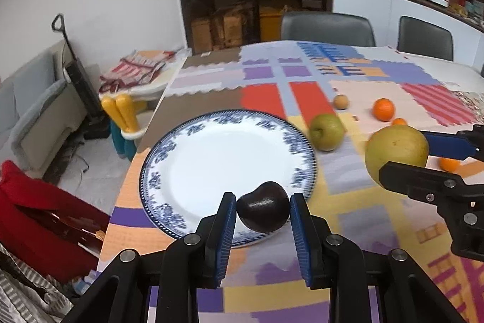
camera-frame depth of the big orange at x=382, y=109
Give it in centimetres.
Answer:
31.4
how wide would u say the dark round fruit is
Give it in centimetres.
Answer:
2.9
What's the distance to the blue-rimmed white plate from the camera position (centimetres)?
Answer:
28.1
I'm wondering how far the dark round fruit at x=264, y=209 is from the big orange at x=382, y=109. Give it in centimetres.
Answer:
29.3
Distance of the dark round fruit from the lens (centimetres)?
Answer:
11.4
